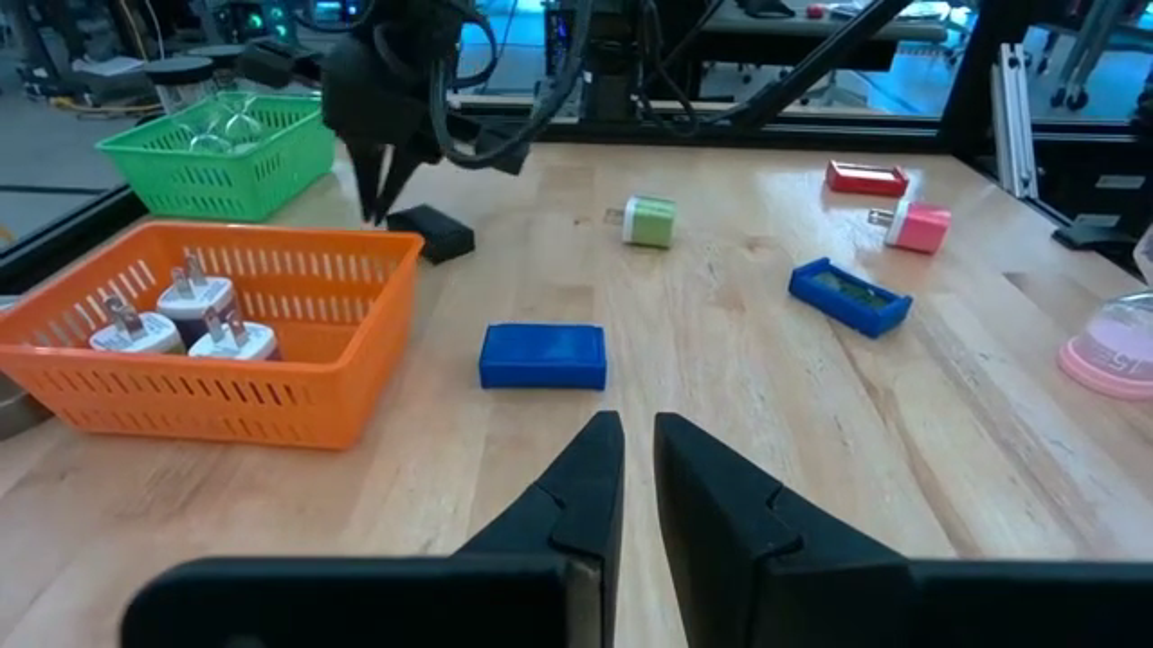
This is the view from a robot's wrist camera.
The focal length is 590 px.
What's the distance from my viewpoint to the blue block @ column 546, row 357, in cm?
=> 28.5 cm
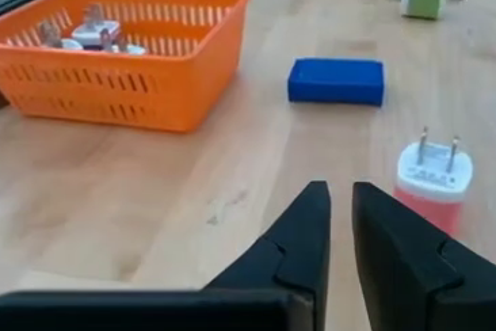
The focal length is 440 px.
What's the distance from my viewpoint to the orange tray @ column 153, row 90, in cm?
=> 24.3 cm
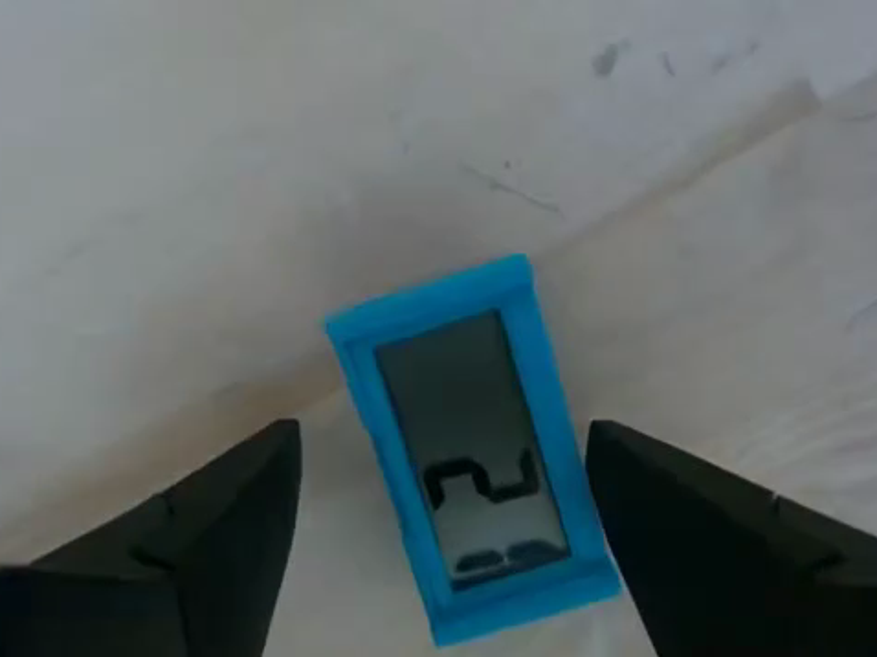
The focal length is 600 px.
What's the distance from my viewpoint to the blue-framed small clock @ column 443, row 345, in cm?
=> 9.9 cm
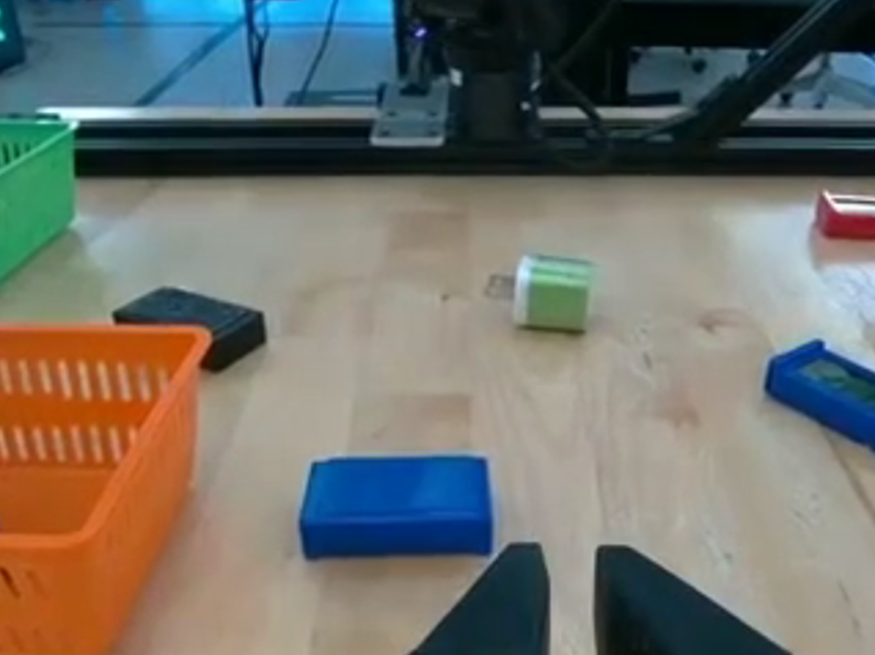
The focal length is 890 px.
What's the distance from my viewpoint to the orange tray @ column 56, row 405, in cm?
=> 31.1 cm
